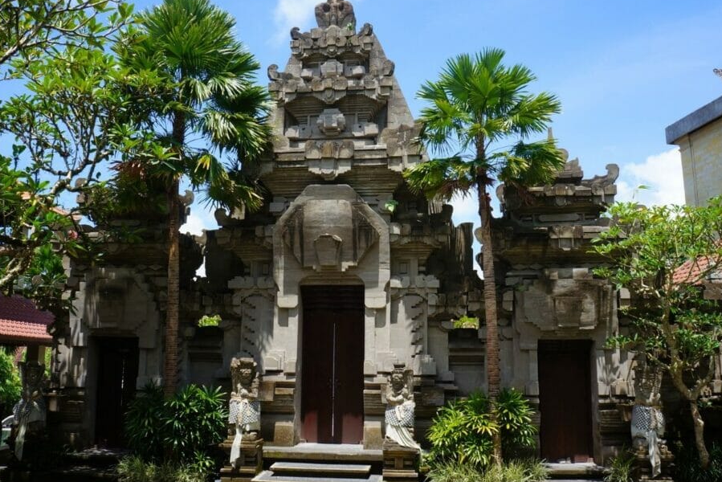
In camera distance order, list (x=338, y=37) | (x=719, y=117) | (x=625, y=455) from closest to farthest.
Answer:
(x=625, y=455)
(x=338, y=37)
(x=719, y=117)

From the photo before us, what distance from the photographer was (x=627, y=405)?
37.8ft

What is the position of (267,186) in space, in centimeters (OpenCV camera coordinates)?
(-192, -111, 1309)

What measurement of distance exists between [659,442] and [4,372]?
74.7ft

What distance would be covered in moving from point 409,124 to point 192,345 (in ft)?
20.8

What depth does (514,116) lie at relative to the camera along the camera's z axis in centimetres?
1127

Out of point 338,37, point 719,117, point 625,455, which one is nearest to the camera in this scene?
point 625,455

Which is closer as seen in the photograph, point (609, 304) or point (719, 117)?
point (609, 304)

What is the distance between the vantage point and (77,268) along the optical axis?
44.1 ft

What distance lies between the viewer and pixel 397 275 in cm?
1265

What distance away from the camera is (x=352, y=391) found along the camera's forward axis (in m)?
12.7

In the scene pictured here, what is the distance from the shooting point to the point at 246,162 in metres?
12.8

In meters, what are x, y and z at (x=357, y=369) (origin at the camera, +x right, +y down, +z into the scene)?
(-0.07, 2.55, 12.78)

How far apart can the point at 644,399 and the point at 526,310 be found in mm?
2519

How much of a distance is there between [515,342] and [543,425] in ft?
5.69

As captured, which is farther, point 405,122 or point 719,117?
point 719,117

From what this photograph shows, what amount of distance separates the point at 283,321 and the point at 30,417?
5.15m

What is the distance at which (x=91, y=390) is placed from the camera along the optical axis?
13255 millimetres

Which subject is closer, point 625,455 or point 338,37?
point 625,455

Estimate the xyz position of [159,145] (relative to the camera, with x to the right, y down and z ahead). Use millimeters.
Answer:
(-3268, -1543, 10393)

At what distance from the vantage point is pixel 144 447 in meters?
11.2

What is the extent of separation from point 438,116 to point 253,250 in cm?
453

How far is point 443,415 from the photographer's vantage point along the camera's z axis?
11512mm
